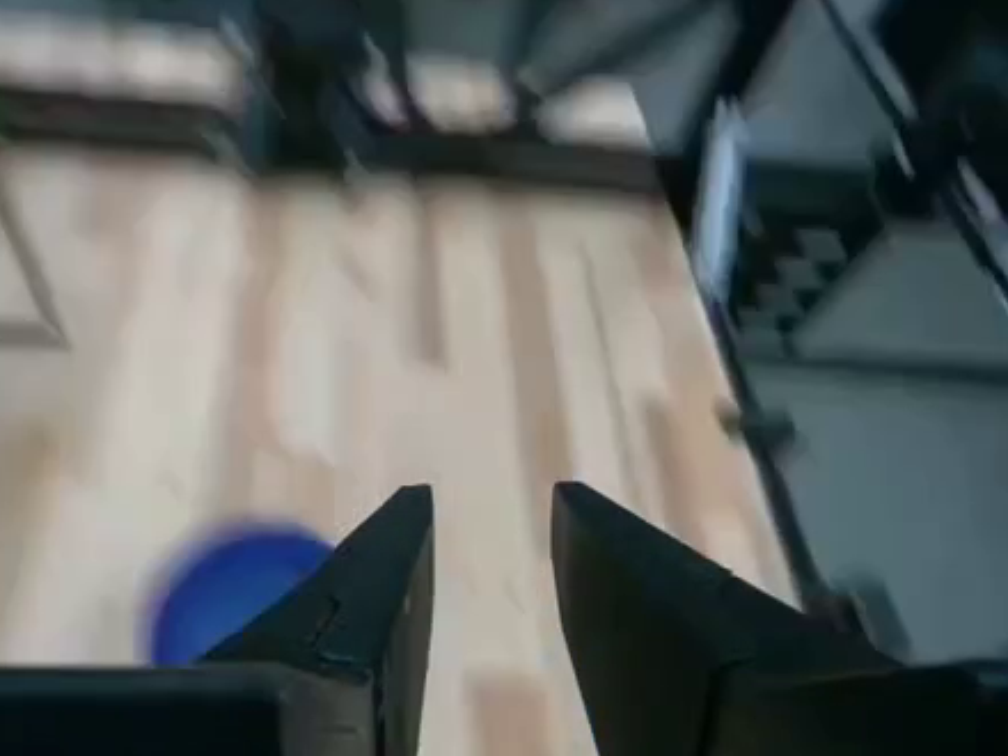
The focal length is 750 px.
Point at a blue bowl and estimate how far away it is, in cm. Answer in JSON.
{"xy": [246, 569], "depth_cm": 45.6}
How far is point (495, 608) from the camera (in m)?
0.482
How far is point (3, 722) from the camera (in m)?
0.036
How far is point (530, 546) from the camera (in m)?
0.511
